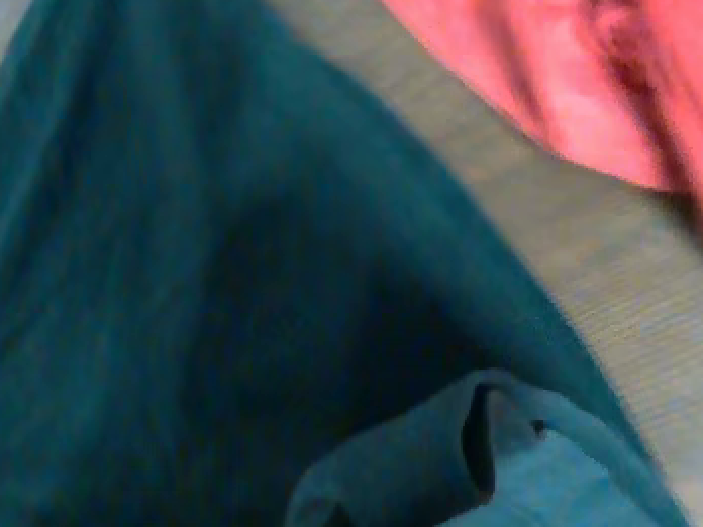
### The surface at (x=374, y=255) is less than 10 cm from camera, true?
No

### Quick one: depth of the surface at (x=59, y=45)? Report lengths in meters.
0.318 m

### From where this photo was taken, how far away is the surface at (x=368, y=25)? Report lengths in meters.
0.267 m

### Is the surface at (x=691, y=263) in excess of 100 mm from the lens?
Yes

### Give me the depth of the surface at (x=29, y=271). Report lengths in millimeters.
313 mm

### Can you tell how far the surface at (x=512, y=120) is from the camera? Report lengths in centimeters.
23.7 cm

